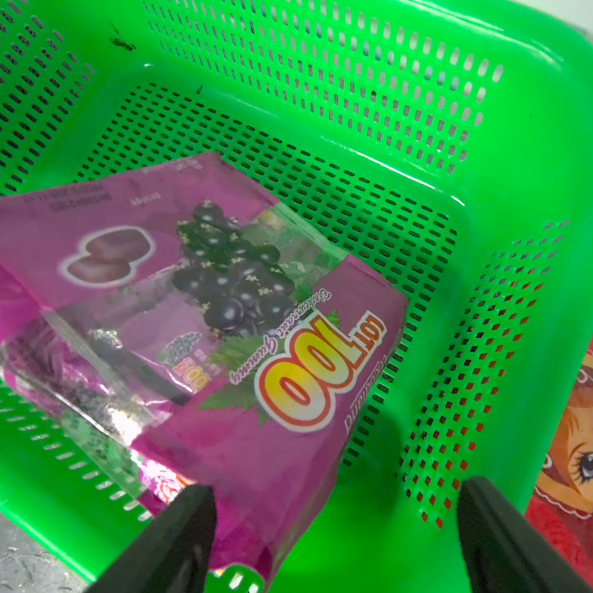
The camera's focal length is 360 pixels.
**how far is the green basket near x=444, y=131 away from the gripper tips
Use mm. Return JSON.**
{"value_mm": 200}

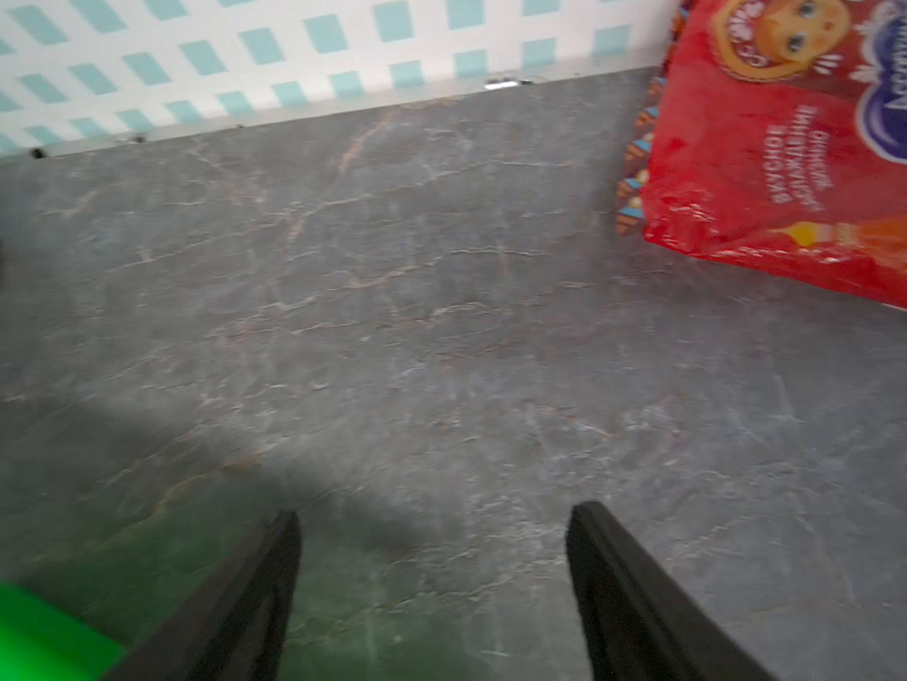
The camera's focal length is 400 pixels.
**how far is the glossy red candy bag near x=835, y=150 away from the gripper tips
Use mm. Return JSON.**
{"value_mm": 301}

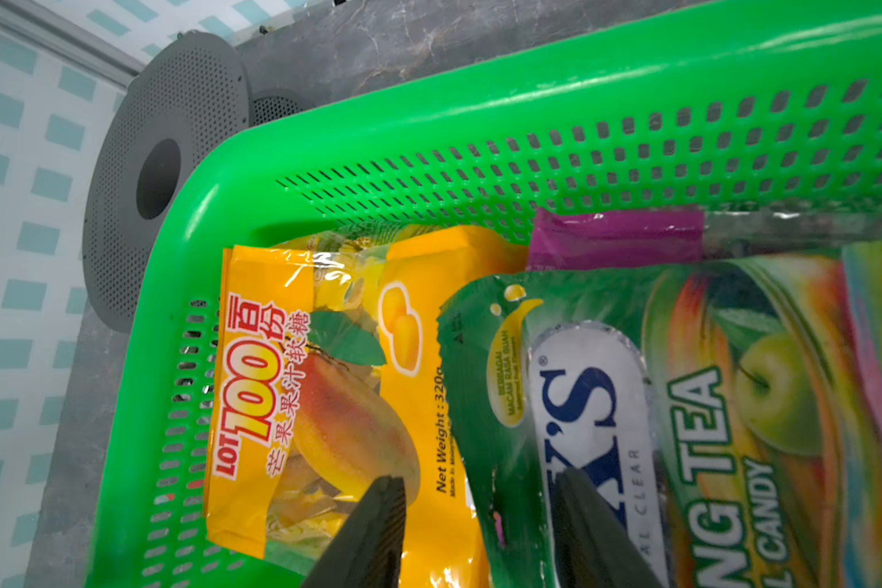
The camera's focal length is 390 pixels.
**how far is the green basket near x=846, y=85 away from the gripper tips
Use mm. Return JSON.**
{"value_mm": 131}

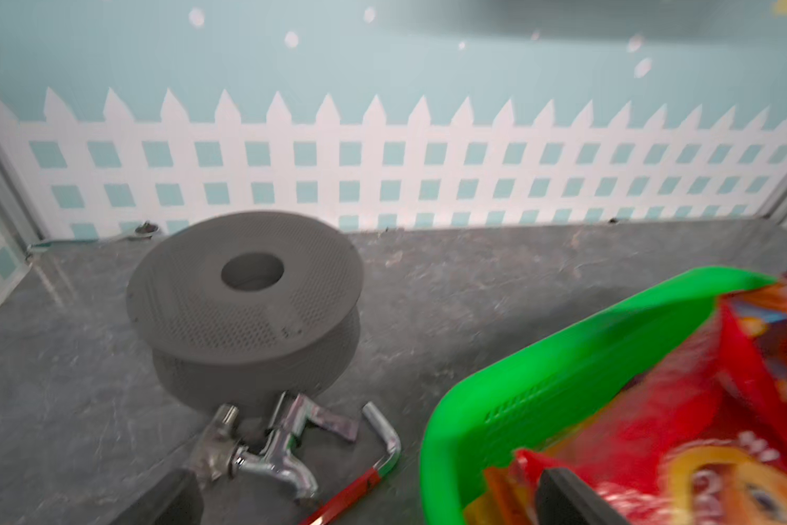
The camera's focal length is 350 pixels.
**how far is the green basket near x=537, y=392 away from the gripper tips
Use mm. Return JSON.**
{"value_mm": 174}

